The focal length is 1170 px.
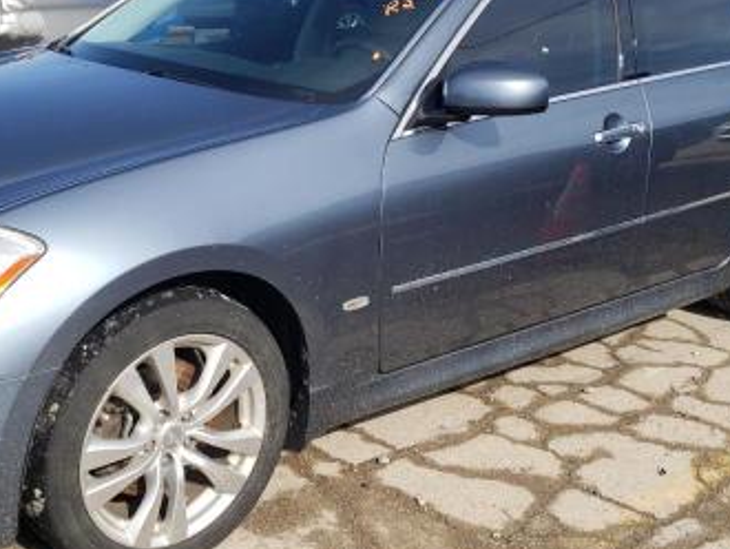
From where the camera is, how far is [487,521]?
130 inches

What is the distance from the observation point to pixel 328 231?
2985mm

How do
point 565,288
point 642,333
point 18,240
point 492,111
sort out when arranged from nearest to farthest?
1. point 18,240
2. point 492,111
3. point 565,288
4. point 642,333

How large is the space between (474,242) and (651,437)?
3.34 feet

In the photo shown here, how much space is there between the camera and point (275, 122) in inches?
119

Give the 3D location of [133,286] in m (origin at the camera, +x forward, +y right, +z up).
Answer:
(2.59, -0.52, -0.03)

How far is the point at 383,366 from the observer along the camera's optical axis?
3.28 m

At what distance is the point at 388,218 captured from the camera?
123 inches

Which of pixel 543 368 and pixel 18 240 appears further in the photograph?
pixel 543 368

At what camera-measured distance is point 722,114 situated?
4280mm

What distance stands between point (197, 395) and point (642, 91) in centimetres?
196

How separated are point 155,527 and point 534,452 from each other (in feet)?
4.51

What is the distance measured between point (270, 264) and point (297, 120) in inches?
16.8

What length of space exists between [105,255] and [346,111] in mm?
871

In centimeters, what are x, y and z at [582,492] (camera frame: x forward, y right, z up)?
(351, 63, -63)

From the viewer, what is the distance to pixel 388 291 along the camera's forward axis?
3.18 m

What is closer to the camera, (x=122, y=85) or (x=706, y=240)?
(x=122, y=85)

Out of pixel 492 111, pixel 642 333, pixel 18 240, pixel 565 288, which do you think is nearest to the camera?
pixel 18 240

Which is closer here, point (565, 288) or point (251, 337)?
point (251, 337)

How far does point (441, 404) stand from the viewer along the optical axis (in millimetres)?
4010

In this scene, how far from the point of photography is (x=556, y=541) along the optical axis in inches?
127

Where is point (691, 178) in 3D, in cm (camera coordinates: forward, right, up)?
(418, 113, 34)

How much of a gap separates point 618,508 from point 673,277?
116 cm
